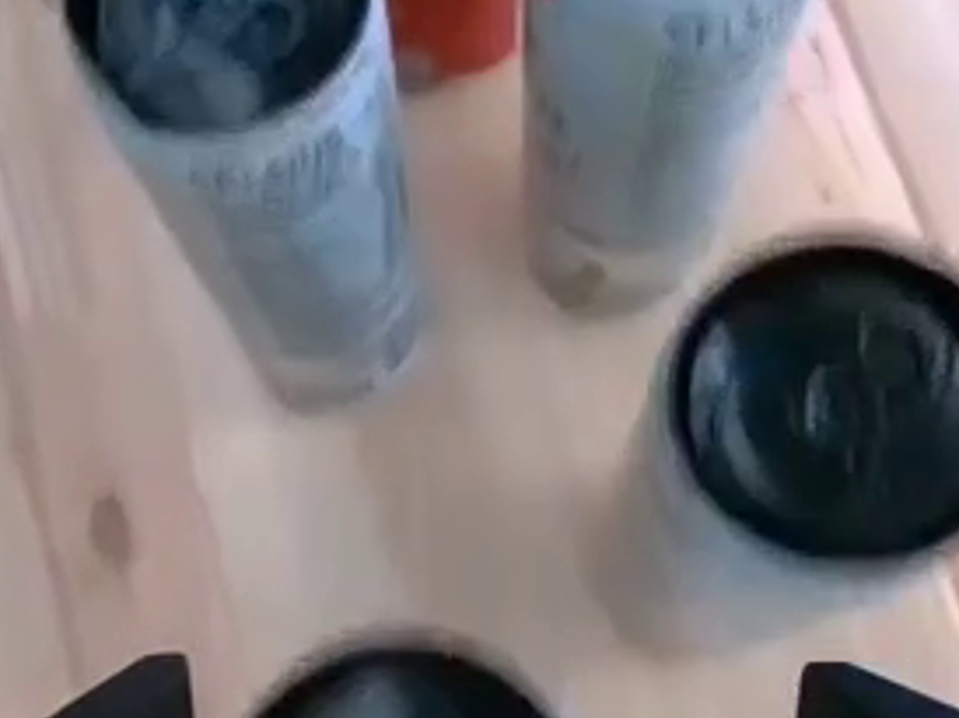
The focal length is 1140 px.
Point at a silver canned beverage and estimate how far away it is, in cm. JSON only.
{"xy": [229, 12], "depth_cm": 19.7}
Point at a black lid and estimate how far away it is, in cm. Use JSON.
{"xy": [841, 383], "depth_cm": 17.5}
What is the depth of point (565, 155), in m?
0.259
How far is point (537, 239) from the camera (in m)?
0.319
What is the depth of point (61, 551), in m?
0.489
